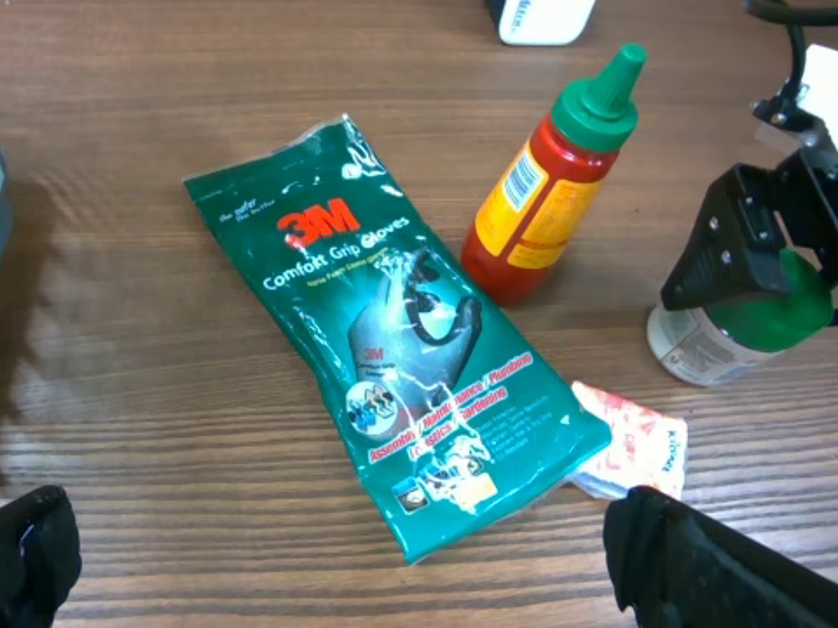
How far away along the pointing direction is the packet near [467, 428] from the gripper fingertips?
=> The packet near [467, 428] is 188 millimeters ahead.
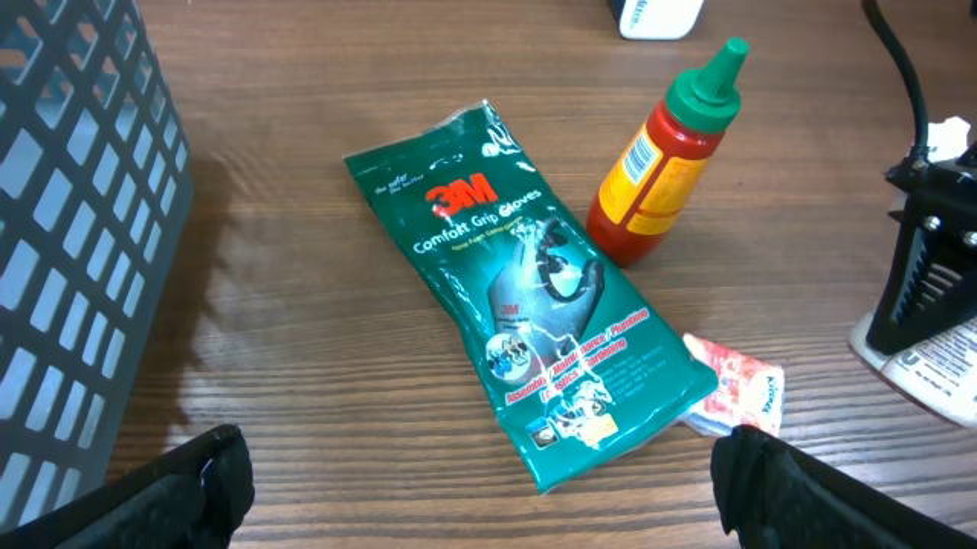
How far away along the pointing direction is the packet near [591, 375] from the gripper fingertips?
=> The packet near [591, 375] is 187 millimeters ahead.
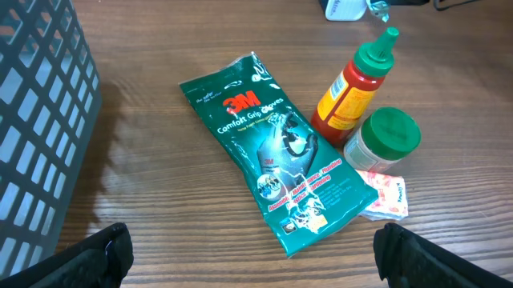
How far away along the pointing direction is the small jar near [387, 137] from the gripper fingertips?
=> The small jar near [387, 137] is 211 millimeters ahead.
